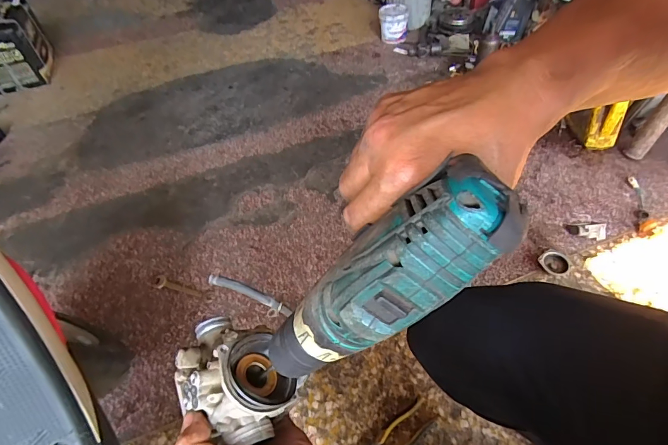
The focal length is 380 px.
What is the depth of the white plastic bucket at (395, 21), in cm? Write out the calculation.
Edge pixels: (393, 3), (393, 44)
Real size across the view ~ 16.6 cm
Size in pixels = 44 - 3 = 41 px
Distance from the camera = focal length * real size / size in pixels = 380 * 16.6 / 41 = 153.9 cm
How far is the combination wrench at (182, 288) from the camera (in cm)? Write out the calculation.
Edge pixels: (152, 283), (212, 298)
Real size across the view ~ 13.7 cm
Size in pixels = sqrt((212 - 152)**2 + (298 - 283)**2) = 62 px
Distance from the camera = focal length * real size / size in pixels = 380 * 13.7 / 62 = 84.0 cm
